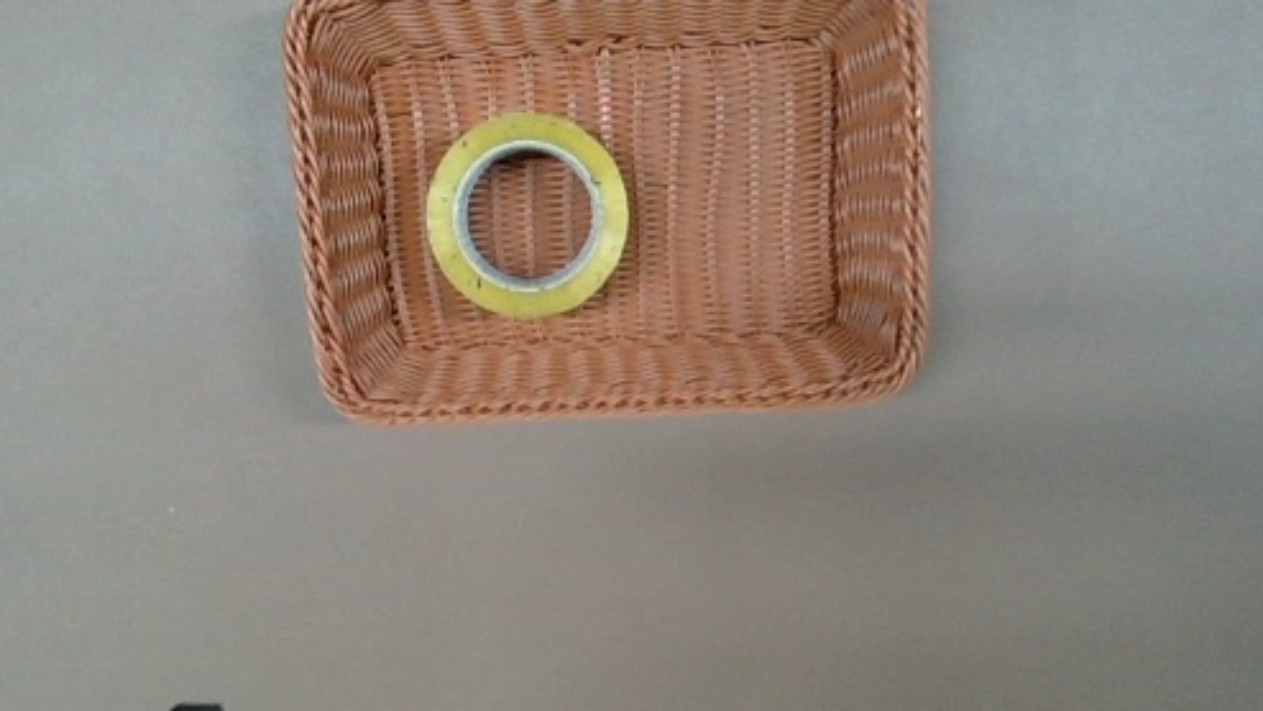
Suppose the right arm holds the brown basket seen at (752, 83) and the left arm holds the yellow tape roll, each across its width. Which arm has its fingers farther apart, left arm or right arm? Format: JSON -> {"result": "right arm"}
If the arm's fingers were set just wide enough for the yellow tape roll, would they be too narrow for the brown basket seen at (752, 83)? Format: JSON -> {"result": "yes"}
